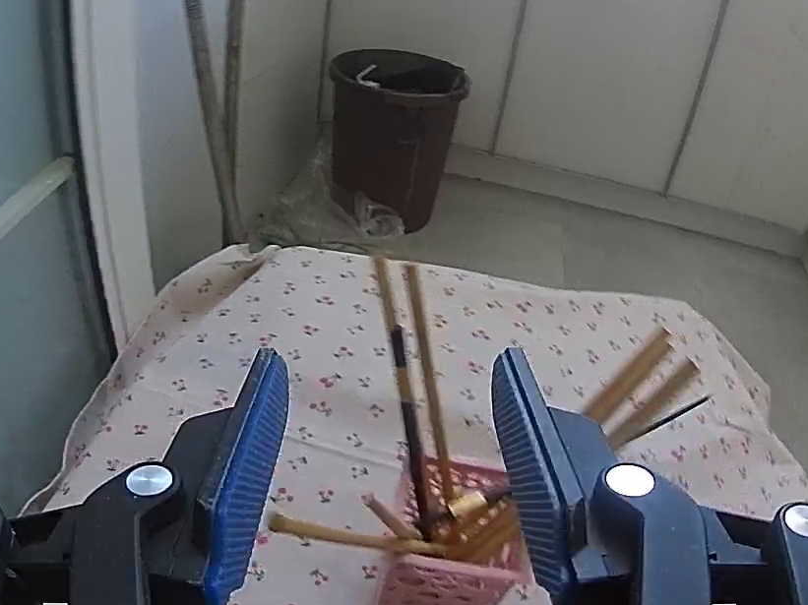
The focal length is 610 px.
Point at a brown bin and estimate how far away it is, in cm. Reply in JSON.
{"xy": [396, 100], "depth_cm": 98.9}
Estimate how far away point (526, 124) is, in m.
1.25
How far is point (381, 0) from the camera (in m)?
1.19
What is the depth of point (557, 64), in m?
1.17
